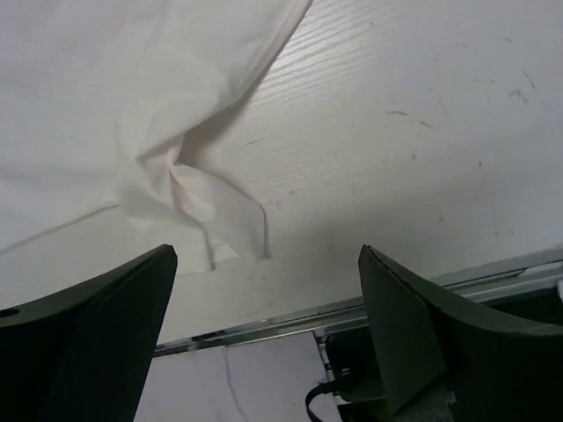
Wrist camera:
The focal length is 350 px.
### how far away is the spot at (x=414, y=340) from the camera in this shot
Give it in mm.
90

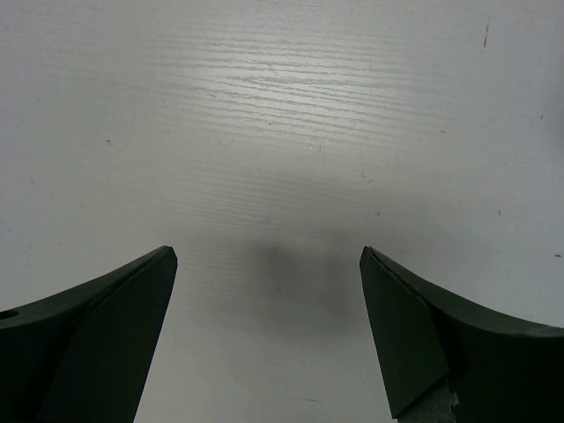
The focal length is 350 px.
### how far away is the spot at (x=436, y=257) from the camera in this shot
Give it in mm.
243

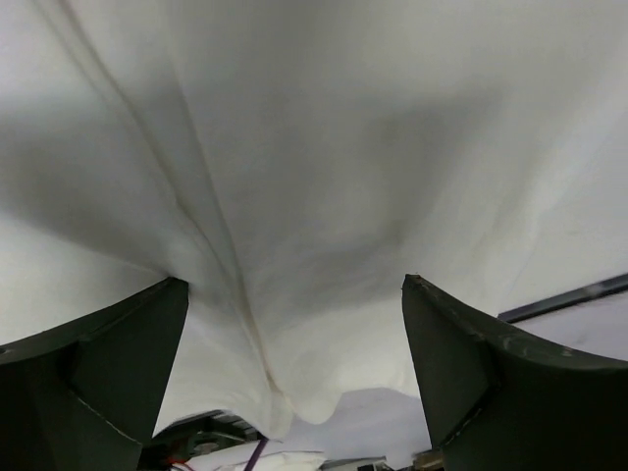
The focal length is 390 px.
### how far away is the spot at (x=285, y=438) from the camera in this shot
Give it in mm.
367

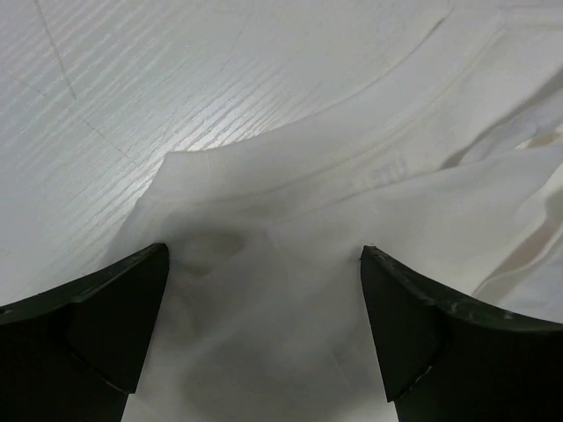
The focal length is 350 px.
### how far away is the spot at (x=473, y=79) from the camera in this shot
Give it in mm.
180

